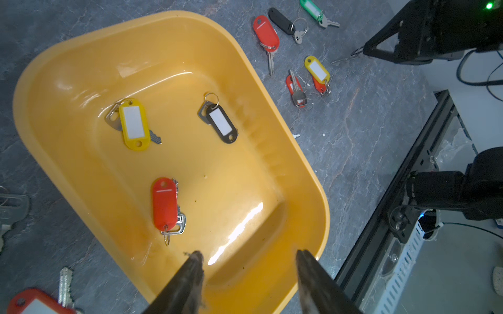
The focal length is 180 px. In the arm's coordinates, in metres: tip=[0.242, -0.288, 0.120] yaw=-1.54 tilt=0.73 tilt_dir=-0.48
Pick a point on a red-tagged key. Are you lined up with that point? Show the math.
Red-tagged key: pixel (165, 192)
Spot straight below the gripper: (210, 221)
Offset right in the image ≈ -0.048 m
Offset up in the image ≈ 0.030 m
Image right, in the arm's axes = (cos(yaw), sin(yaw)) = (cos(-1.54), sin(-1.54)) = (0.031, -1.000)
Image up, in the arm's axes = (-sin(yaw), cos(yaw)) = (1.000, 0.031)
Move = offset right * image right + offset up * image up = -0.048 * (0.031, -1.000) + 0.030 * (1.000, 0.031) = (0.029, 0.049) m
Target = tip + move = (0.242, -0.288) + (0.029, 0.049) = (0.271, -0.239) m
Distance to move = sqrt(0.029^2 + 0.049^2) = 0.057 m
Lined up (within 0.02 m)? 0.057 >= 0.02, so no
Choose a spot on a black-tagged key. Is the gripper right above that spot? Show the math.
Black-tagged key: pixel (217, 117)
Spot straight below the gripper: (210, 221)
Offset right in the image ≈ 0.003 m
Offset up in the image ≈ 0.112 m
Image right, in the arm's axes = (cos(yaw), sin(yaw)) = (cos(-1.54), sin(-1.54)) = (0.031, -1.000)
Image up, in the arm's axes = (-sin(yaw), cos(yaw)) = (1.000, 0.031)
Move = offset right * image right + offset up * image up = 0.003 * (0.031, -1.000) + 0.112 * (1.000, 0.031) = (0.112, 0.000) m
Target = tip + move = (0.242, -0.288) + (0.112, 0.000) = (0.354, -0.288) m
Distance to move = sqrt(0.112^2 + 0.000^2) = 0.112 m
Lined up (within 0.02 m)? 0.112 >= 0.02, so no
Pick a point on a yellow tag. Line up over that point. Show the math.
Yellow tag: pixel (313, 64)
Spot straight below the gripper: (210, 221)
Offset right in the image ≈ 0.154 m
Offset up in the image ≈ 0.213 m
Image right, in the arm's axes = (cos(yaw), sin(yaw)) = (cos(-1.54), sin(-1.54)) = (0.031, -1.000)
Image up, in the arm's axes = (-sin(yaw), cos(yaw)) = (1.000, 0.031)
Move = offset right * image right + offset up * image up = 0.154 * (0.031, -1.000) + 0.213 * (1.000, 0.031) = (0.218, -0.147) m
Target = tip + move = (0.242, -0.288) + (0.218, -0.147) = (0.460, -0.435) m
Distance to move = sqrt(0.218^2 + (-0.147)^2) = 0.263 m
Already lined up (within 0.02 m)? 0.263 >= 0.02, so no
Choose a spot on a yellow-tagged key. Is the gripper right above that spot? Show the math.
Yellow-tagged key: pixel (135, 131)
Spot straight below the gripper: (210, 221)
Offset right in the image ≈ -0.077 m
Offset up in the image ≈ 0.087 m
Image right, in the arm's axes = (cos(yaw), sin(yaw)) = (cos(-1.54), sin(-1.54)) = (0.031, -1.000)
Image up, in the arm's axes = (-sin(yaw), cos(yaw)) = (1.000, 0.031)
Move = offset right * image right + offset up * image up = -0.077 * (0.031, -1.000) + 0.087 * (1.000, 0.031) = (0.085, 0.080) m
Target = tip + move = (0.242, -0.288) + (0.085, 0.080) = (0.327, -0.208) m
Distance to move = sqrt(0.085^2 + 0.080^2) = 0.117 m
Lined up (within 0.02 m)? 0.117 >= 0.02, so no
